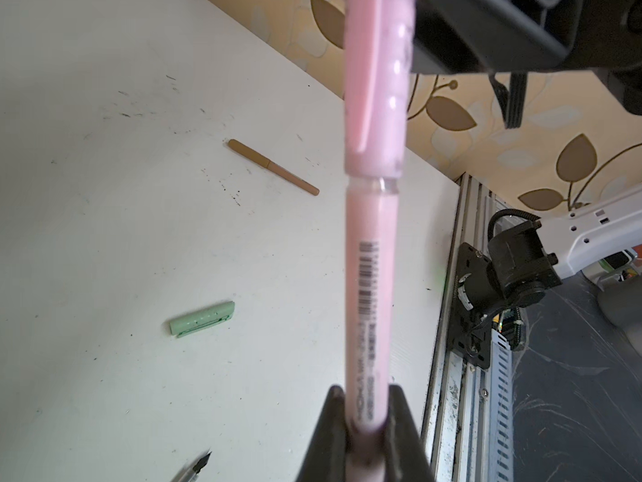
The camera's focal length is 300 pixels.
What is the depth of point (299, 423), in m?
0.29
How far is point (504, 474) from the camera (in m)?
0.36
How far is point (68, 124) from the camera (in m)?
0.34
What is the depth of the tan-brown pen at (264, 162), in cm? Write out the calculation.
Real size ≈ 14.1 cm
Opposite edges: (228, 141), (318, 194)
Apparent size = √((318 - 228)² + (194 - 141)²) = 104 px
Distance = focal length · real size / apparent size = 300 · 14.1 / 104 = 40.7 cm
